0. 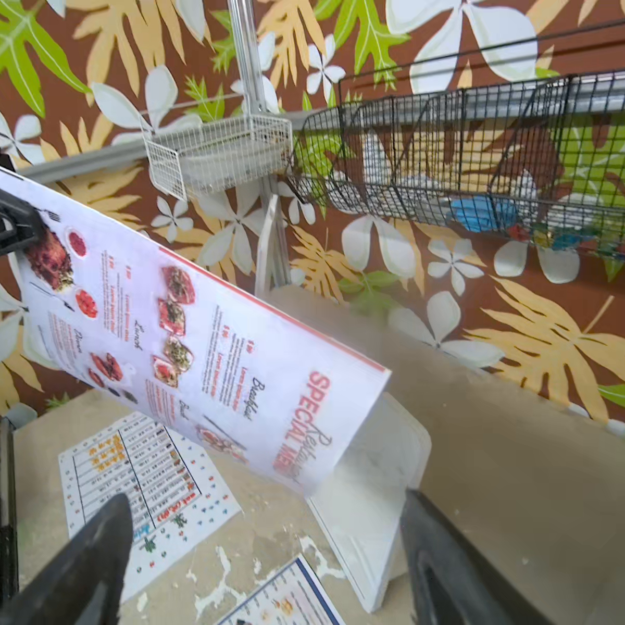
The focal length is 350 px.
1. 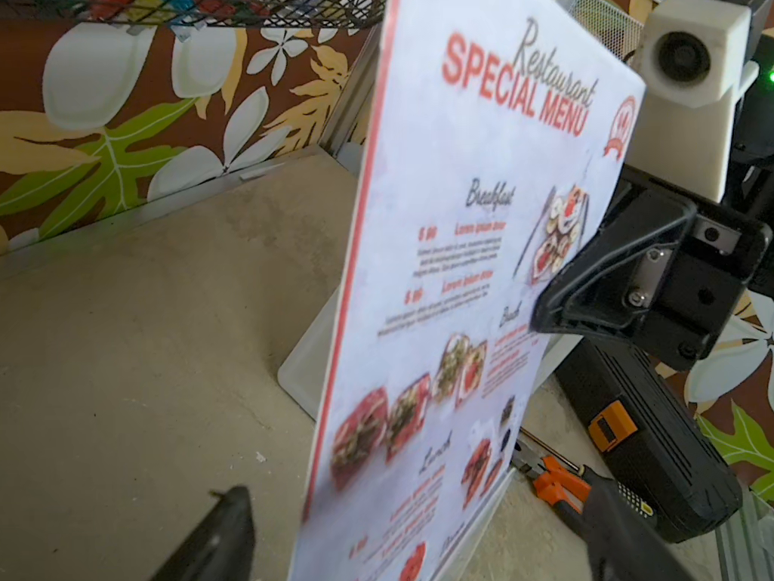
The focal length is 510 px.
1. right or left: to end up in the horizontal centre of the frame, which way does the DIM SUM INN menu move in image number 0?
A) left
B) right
B
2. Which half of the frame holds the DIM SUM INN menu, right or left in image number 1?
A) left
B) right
B
